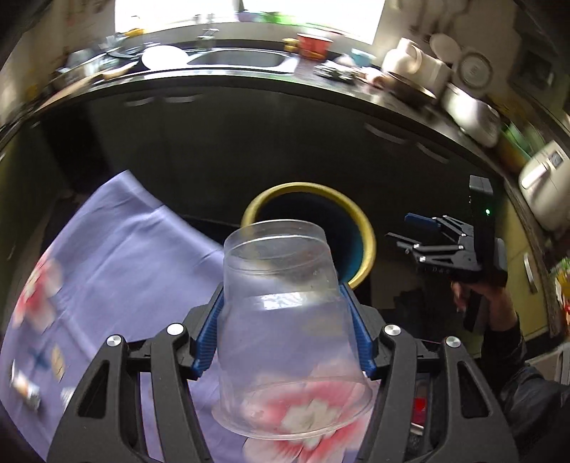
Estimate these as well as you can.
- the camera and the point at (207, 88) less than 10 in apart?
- No.
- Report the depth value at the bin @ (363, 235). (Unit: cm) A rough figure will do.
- 39 cm.
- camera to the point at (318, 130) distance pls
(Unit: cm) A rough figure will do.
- 58 cm.
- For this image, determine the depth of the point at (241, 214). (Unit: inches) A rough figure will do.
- 38 in.
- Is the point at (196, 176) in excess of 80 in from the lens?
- No.
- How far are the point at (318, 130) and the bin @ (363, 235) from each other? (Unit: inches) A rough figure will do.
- 14 in.
